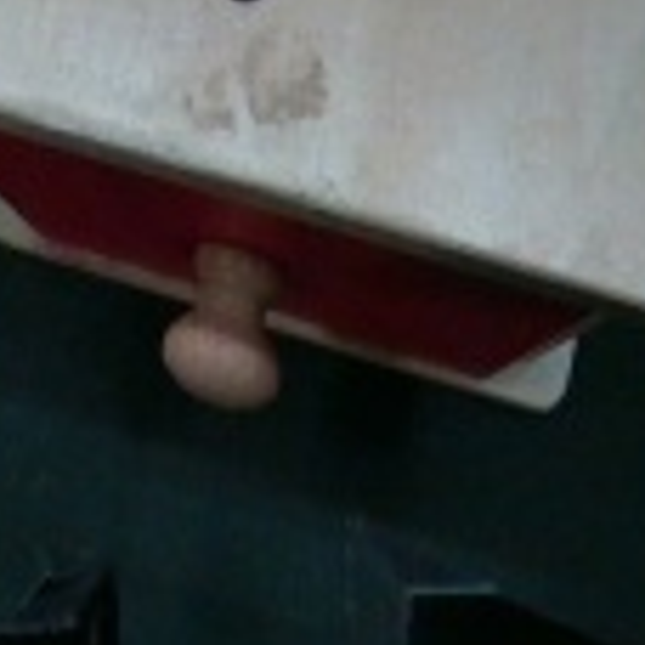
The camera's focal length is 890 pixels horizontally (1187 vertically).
Distance of the spot at pixel <93, 76> from the lens? No need to be exact. Use a full sentence.
From the viewpoint of this photo, the spot at pixel <93, 76> is 12 cm away.
ok so the spot at pixel <87, 551> and the drawer handle at <217, 325>, which one is further away from the camera in this shot
Use a full sentence.
Of the pair the spot at pixel <87, 551> and the drawer handle at <217, 325>, the one farther out is the spot at pixel <87, 551>.
How far would I have to move to get from the spot at pixel <189, 489> to the drawer handle at <217, 325> in a straight line? No need to be exact. Use a full sentence.
distance from the spot at pixel <189, 489> to the drawer handle at <217, 325> is roughly 7 cm
The spot at pixel <93, 319> — depth? No need to be exact. Use a full sentence.
The depth at the spot at pixel <93, 319> is 23 cm.
Need depth of the spot at pixel <189, 489> from the camera. No need to be exact. Use a full sentence.
In this image, the depth of the spot at pixel <189, 489> is roughly 22 cm.
is the spot at pixel <104, 410> behind the spot at pixel <53, 636> depth-wise
Reply YES or NO.
YES
